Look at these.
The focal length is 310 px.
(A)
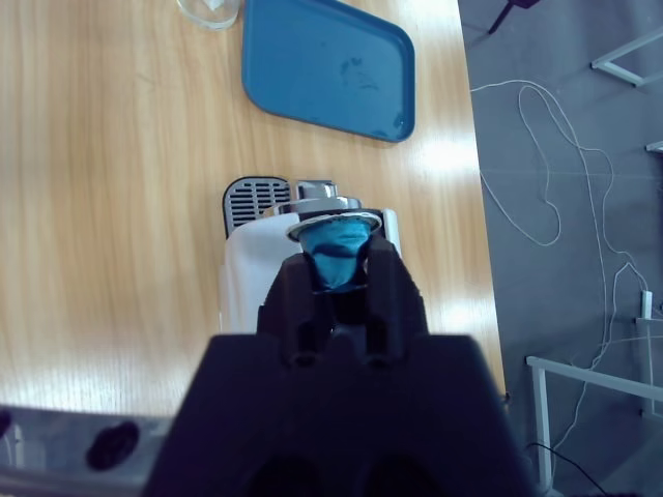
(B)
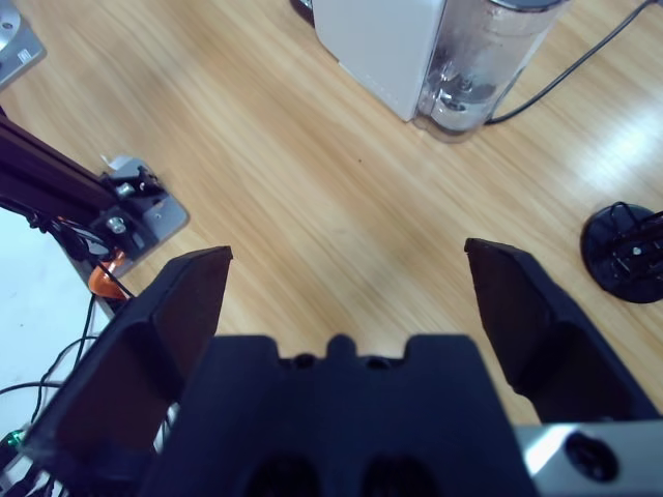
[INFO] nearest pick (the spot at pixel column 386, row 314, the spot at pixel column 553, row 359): The spot at pixel column 553, row 359
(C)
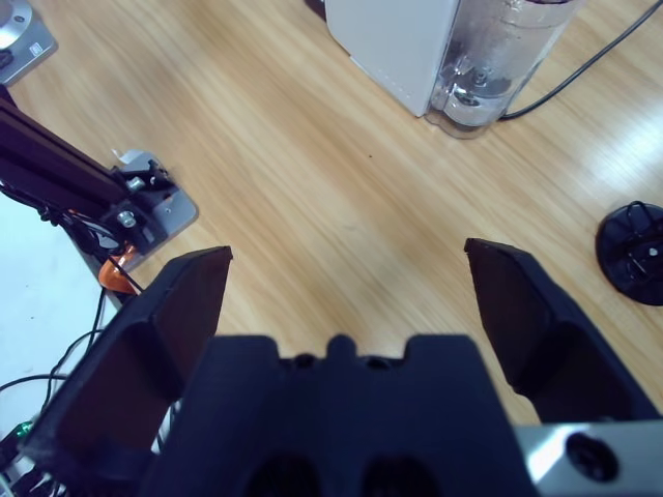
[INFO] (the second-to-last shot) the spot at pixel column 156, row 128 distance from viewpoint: 0.387 m
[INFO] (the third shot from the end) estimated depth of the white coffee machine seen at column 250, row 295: 0.170 m
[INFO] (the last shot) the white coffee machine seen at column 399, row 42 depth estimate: 0.307 m
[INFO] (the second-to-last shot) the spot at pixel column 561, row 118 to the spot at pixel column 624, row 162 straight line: 0.088 m
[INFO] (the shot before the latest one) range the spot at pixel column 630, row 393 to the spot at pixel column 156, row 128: 0.479 m
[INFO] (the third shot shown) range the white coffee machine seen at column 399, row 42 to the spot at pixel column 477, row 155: 0.147 m
